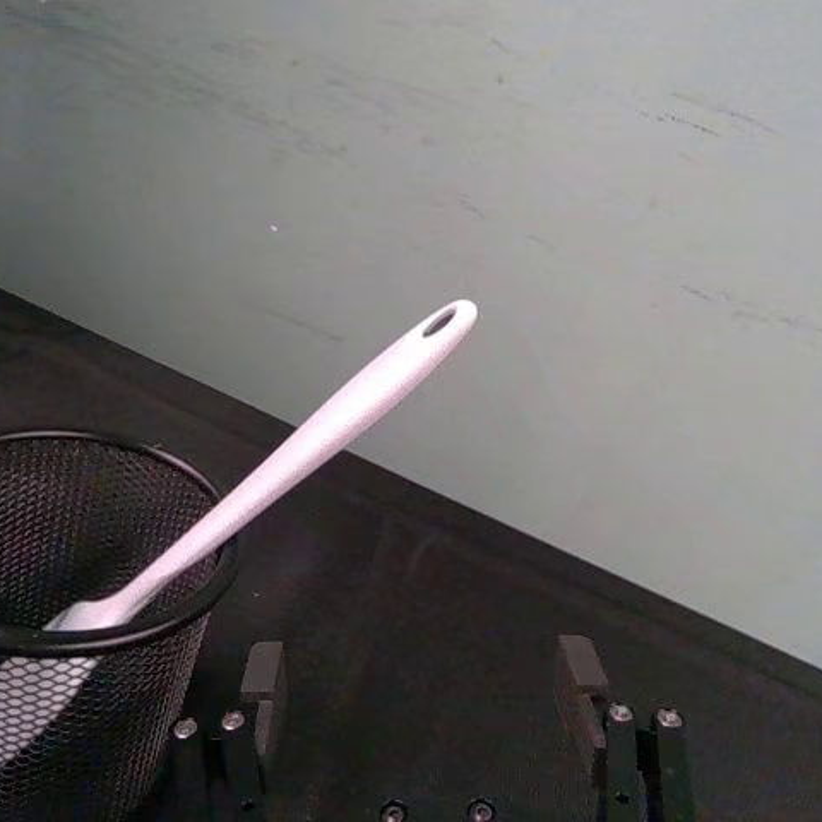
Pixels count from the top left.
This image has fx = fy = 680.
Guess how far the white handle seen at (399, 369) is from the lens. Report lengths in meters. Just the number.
0.173
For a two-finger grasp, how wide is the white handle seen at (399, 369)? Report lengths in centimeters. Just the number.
1.1
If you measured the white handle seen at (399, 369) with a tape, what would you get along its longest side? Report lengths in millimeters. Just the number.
131
